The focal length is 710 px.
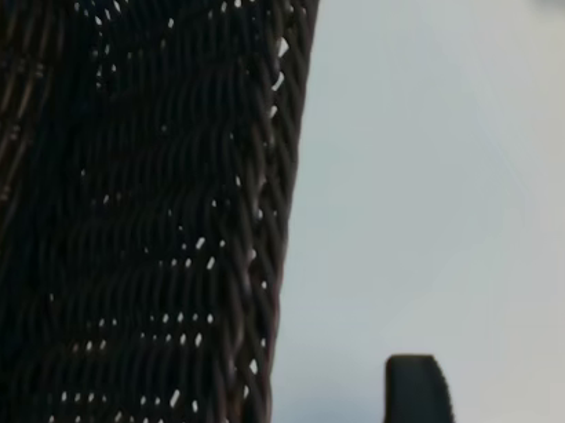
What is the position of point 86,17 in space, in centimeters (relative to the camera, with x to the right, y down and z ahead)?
(-7.2, -7.1, 25.9)

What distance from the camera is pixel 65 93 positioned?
0.845 feet

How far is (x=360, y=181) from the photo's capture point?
1.034 feet

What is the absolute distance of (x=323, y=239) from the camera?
0.302m

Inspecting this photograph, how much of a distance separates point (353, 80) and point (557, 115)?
138 millimetres

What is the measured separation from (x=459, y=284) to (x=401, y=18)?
0.425 ft

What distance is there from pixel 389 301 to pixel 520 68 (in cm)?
15.0

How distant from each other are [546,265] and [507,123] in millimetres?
76

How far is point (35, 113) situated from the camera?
254 mm

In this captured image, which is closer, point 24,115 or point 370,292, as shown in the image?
point 24,115

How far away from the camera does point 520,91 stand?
0.373m

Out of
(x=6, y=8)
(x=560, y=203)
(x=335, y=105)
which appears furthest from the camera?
(x=560, y=203)

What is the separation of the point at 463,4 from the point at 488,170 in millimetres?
85

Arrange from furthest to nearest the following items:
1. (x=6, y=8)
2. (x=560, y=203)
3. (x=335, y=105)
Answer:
(x=560, y=203) → (x=335, y=105) → (x=6, y=8)

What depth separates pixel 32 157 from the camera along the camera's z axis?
9.96 inches

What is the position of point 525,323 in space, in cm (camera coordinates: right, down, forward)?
(12.2, 5.6, 36.2)

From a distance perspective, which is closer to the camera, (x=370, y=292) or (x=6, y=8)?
(x=6, y=8)

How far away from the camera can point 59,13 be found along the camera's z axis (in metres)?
0.259

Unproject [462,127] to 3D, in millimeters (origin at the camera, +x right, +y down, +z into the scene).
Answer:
(89, -42, 351)

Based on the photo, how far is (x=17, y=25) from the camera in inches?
9.93

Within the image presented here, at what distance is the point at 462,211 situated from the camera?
0.346 m

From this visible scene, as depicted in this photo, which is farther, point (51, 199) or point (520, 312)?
point (520, 312)

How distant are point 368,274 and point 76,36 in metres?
0.156
